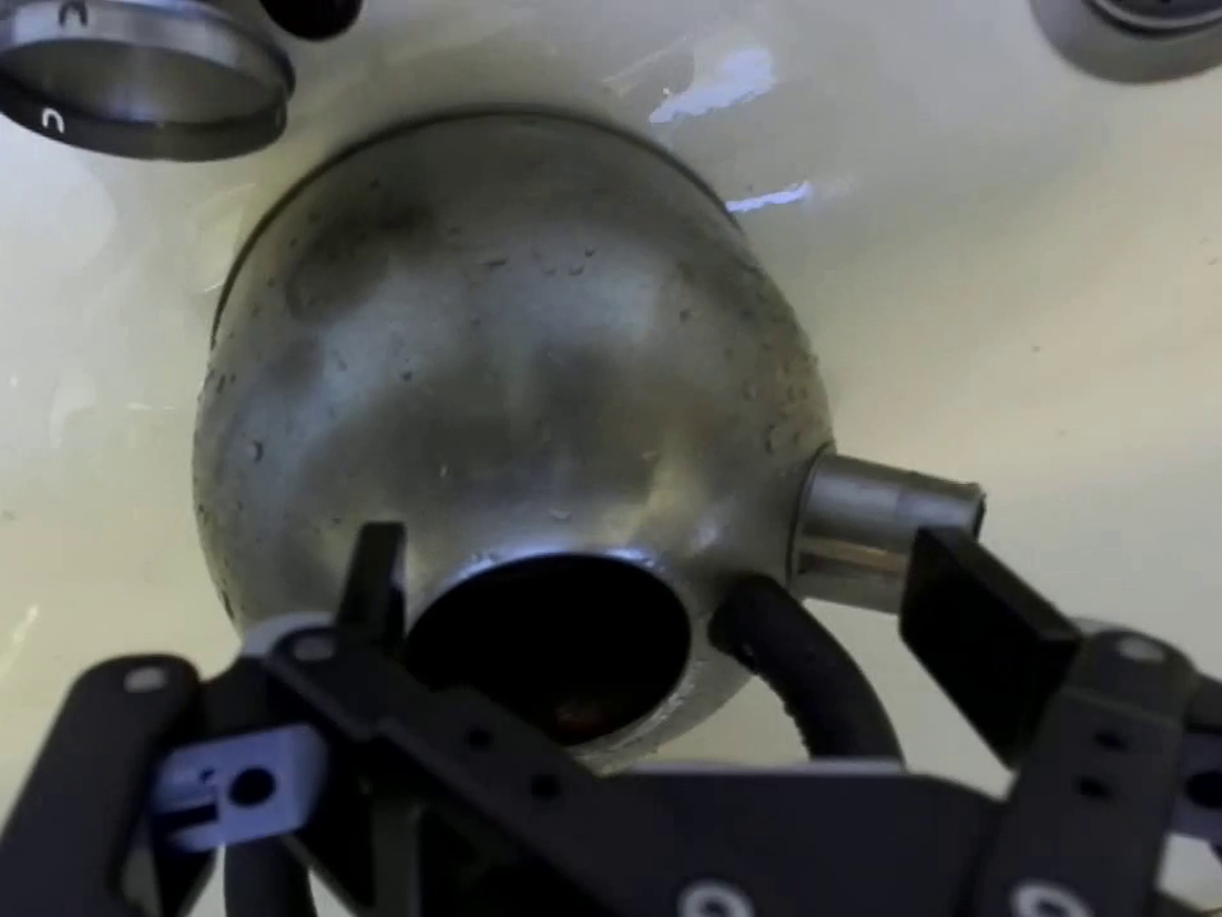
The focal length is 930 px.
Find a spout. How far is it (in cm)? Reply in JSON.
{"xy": [877, 529], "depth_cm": 21.7}
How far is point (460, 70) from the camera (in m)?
0.27
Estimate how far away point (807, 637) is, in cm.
19.1
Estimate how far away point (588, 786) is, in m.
0.08
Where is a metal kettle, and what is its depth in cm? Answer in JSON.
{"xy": [507, 371], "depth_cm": 19.9}
